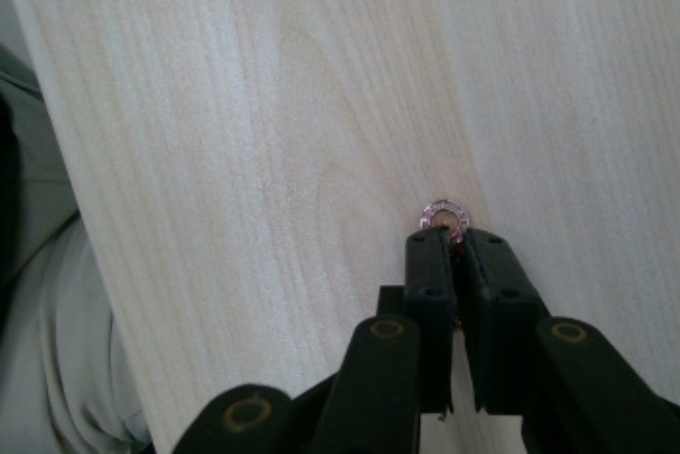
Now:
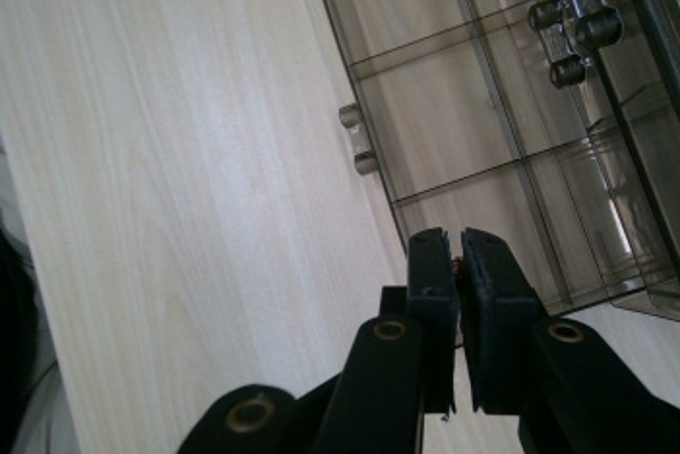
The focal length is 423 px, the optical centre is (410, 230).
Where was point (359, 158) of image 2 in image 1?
out of view
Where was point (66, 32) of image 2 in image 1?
out of view
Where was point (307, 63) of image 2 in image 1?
out of view
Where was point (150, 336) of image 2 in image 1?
[248, 112]
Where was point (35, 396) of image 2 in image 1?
[28, 280]
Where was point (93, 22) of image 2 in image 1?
out of view
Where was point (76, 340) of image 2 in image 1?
[97, 118]
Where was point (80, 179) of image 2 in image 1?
out of view
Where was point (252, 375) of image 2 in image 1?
[461, 191]
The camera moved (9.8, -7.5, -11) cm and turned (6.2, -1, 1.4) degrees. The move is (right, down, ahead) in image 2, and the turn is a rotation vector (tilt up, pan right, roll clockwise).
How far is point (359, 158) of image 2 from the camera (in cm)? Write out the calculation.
In image 1: out of view, so can't triangulate
Depth ≈ 20.4 cm
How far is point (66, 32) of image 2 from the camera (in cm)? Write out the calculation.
In image 1: out of view, so can't triangulate
Depth ≈ 23.4 cm
